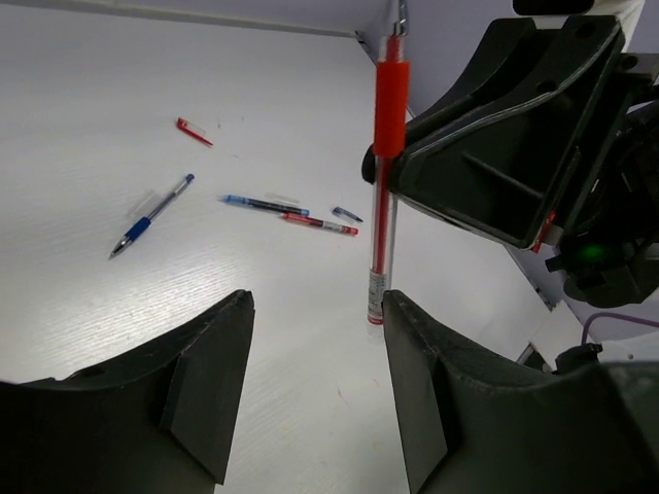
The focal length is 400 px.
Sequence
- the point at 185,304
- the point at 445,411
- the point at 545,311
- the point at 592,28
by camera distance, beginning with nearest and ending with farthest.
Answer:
the point at 445,411
the point at 592,28
the point at 185,304
the point at 545,311

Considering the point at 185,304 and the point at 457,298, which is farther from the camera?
the point at 457,298

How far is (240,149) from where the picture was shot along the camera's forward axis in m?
0.53

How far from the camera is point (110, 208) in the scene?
0.40m

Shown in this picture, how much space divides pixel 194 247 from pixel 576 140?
36.3cm

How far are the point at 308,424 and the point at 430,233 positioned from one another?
1.269 feet

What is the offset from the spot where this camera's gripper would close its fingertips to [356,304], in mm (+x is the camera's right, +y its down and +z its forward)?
(36, 49, 361)

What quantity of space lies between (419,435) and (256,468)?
0.32 m

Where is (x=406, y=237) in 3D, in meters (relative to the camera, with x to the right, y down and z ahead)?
(0.115, -0.025, 0.631)

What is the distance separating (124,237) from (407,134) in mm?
334

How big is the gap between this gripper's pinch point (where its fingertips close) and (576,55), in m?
0.14

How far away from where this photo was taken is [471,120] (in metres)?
0.14

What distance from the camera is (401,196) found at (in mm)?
135

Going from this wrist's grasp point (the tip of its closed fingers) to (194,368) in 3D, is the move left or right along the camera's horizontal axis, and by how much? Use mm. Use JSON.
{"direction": "left", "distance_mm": 24}

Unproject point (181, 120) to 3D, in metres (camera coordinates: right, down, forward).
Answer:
(-0.185, -0.162, 0.491)

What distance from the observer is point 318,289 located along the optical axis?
489 mm

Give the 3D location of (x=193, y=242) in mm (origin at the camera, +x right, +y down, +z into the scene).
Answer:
(-149, -11, 428)

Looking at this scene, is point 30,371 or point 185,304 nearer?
point 30,371

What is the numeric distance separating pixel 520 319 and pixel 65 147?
2.299 feet

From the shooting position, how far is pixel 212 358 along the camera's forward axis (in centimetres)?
10.0

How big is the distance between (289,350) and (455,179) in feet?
1.07

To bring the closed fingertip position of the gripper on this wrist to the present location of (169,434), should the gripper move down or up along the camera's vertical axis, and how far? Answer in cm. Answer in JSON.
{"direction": "down", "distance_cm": 1.8}

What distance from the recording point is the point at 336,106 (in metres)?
0.70

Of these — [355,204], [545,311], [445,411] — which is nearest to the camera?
[445,411]

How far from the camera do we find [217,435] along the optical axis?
105 mm

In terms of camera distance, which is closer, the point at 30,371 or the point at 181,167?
the point at 30,371

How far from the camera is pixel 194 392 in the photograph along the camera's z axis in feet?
0.29
